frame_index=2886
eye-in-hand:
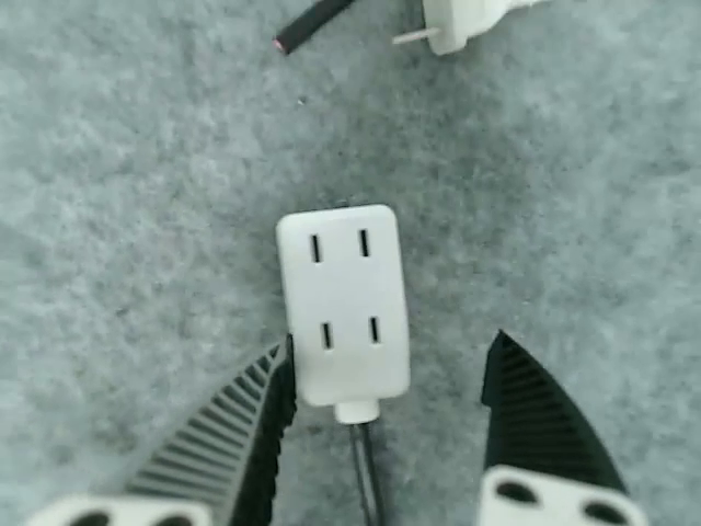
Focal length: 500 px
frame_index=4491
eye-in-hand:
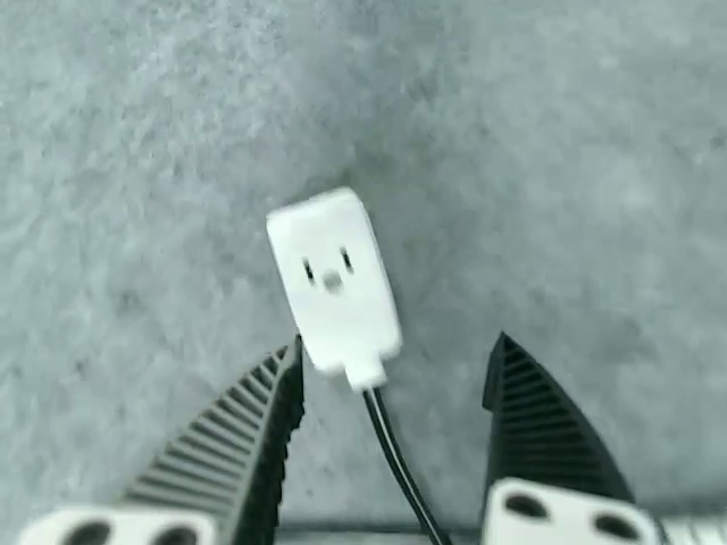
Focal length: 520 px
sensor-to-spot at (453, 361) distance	6.7 inches
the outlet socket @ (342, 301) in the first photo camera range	4.9 inches
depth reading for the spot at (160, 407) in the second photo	7.3 inches
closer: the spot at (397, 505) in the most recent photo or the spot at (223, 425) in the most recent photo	The spot at (223, 425) in the most recent photo
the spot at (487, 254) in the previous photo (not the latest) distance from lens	5.6 inches
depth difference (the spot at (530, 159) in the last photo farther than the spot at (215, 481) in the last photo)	3.5 inches
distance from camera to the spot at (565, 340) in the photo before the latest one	5.9 inches
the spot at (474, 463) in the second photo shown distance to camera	6.6 inches
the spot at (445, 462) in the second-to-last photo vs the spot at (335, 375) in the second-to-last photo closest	The spot at (335, 375) in the second-to-last photo
